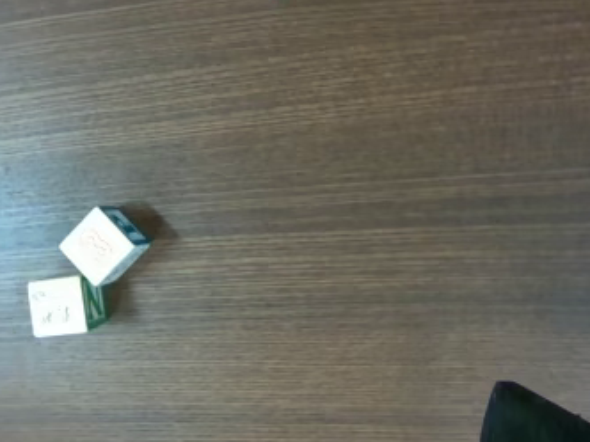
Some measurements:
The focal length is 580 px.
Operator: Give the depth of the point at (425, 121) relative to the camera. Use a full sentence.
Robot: Seen from the camera, the point at (425, 121) lies at a depth of 31 cm.
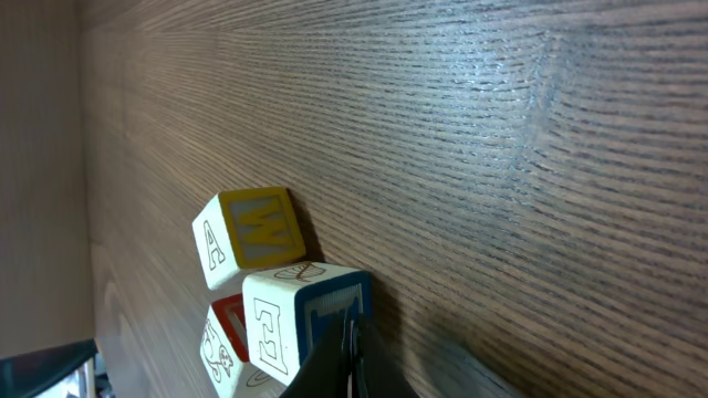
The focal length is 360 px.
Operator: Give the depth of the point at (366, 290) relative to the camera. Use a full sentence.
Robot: Seen from the camera, the point at (366, 290) lies at a depth of 11 cm.
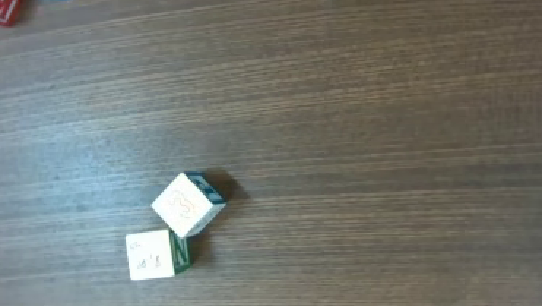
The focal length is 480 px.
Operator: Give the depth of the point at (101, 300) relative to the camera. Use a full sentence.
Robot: Seen from the camera, the point at (101, 300) lies at a depth of 33 cm.
